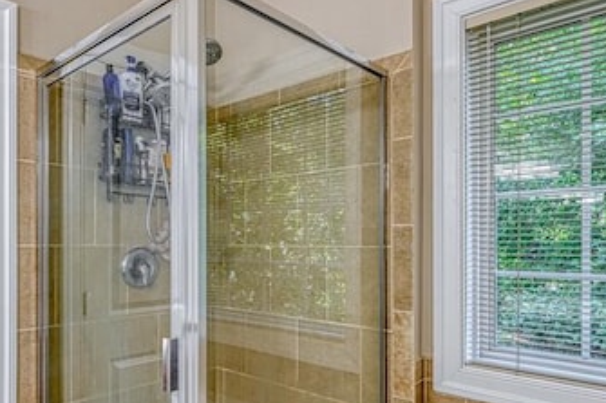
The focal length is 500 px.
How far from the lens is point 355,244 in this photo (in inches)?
68.5

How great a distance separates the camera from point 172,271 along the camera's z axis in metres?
1.21

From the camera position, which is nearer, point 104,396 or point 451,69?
point 104,396

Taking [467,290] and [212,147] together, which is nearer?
[212,147]

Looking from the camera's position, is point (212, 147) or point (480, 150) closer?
point (212, 147)

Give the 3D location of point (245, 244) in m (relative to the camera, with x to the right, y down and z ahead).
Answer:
(-0.17, 0.13, 1.41)

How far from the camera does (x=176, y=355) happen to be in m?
1.16

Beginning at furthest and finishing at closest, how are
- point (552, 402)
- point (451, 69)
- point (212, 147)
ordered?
point (451, 69)
point (552, 402)
point (212, 147)

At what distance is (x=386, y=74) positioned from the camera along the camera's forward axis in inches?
73.0

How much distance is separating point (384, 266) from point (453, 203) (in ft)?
1.02

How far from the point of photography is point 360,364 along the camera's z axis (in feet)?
5.61

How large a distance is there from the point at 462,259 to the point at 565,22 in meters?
0.75

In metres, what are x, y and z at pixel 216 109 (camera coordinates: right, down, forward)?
(-0.23, -0.23, 1.28)

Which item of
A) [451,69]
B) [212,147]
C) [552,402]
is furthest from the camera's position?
[451,69]

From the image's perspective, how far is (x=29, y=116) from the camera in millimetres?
1652

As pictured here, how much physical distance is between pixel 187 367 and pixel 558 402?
43.0 inches

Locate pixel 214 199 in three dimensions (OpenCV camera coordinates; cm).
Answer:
(-23, 0, 126)

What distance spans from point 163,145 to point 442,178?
3.10 ft

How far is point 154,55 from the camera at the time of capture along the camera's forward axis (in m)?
1.36

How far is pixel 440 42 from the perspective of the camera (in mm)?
1811

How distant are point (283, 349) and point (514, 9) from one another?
125 cm

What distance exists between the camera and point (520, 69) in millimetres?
1699

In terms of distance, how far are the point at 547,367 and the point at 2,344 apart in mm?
1729
